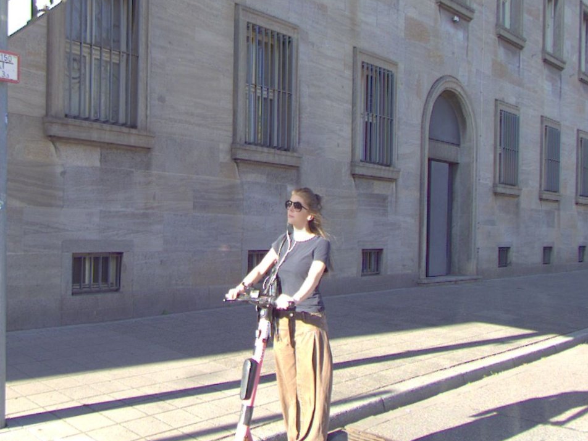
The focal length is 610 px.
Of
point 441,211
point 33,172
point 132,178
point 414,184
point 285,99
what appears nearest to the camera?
point 33,172

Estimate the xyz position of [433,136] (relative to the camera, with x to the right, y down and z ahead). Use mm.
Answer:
(3201, -1916, 15576)

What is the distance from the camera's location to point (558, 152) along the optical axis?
21.1m

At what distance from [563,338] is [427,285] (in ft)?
16.8

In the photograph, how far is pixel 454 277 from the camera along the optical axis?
15357 mm

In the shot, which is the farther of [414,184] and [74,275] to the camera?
[414,184]

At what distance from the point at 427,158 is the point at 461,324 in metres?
5.82

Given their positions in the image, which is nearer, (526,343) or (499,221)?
(526,343)

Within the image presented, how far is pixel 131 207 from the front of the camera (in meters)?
8.23

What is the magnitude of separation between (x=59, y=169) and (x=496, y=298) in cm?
891

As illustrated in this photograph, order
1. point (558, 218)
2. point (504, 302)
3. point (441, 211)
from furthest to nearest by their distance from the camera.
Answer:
point (558, 218)
point (441, 211)
point (504, 302)

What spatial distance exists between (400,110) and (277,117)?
3747 mm

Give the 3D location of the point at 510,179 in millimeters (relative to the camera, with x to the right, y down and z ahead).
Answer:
(5698, -1073, 18221)

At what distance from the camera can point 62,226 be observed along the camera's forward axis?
24.2 ft

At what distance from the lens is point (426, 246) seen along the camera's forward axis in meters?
14.6

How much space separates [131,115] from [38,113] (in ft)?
5.04

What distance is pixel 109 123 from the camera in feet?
25.6

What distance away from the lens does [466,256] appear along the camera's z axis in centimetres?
1673

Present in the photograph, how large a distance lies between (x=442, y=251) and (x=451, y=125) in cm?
298

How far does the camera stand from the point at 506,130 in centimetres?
1794

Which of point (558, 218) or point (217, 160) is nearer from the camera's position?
point (217, 160)

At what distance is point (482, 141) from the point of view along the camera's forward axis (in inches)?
667

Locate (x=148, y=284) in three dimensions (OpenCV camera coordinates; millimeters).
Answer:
(-2060, 871, 8459)
